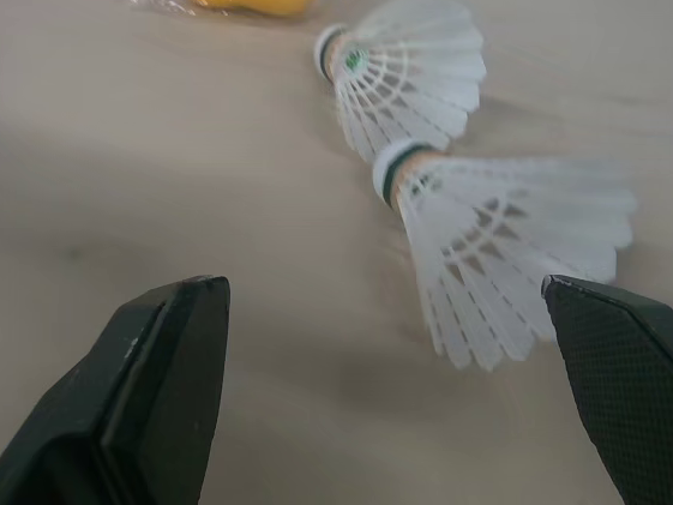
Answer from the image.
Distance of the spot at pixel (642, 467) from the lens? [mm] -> about 70 mm
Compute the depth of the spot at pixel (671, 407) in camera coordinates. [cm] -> about 6.4 cm
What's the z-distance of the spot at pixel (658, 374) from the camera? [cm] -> about 6.6 cm
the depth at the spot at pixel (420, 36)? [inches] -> about 7.8 in
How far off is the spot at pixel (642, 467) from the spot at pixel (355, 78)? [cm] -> about 17.0 cm
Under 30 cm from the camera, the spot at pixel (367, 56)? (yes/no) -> yes
